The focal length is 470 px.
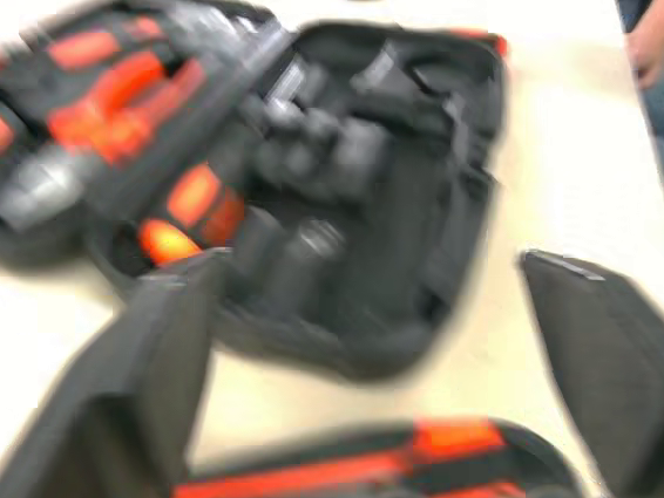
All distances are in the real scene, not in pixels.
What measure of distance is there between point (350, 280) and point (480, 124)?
10.8 cm

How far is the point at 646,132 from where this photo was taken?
27.6cm

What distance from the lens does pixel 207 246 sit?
0.188 metres

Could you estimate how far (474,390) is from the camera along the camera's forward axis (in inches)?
6.35

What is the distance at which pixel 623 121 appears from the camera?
0.929ft

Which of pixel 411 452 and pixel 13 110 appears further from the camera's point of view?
pixel 13 110

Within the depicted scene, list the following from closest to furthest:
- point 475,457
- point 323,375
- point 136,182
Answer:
point 475,457 → point 323,375 → point 136,182

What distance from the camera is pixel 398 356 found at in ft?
0.485

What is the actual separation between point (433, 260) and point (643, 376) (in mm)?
115

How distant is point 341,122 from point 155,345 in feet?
0.628

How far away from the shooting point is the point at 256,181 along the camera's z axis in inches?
8.52

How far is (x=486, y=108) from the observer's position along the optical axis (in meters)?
0.239

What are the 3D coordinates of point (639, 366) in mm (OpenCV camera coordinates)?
(43, 16, 64)

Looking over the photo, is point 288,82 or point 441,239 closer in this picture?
point 441,239

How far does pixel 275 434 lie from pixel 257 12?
0.288 meters

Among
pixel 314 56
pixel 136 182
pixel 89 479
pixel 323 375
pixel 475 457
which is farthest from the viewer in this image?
pixel 314 56

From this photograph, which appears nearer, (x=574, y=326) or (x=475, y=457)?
(x=574, y=326)

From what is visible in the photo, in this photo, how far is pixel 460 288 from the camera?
16.2 cm

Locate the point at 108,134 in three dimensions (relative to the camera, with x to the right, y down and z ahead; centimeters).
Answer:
(-10.5, -5.4, 21.8)

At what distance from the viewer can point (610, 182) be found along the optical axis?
0.243 meters

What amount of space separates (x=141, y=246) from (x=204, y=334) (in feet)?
0.355

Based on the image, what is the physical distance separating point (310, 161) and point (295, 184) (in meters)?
0.015

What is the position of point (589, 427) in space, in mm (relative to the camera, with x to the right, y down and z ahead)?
(43, 30, 77)
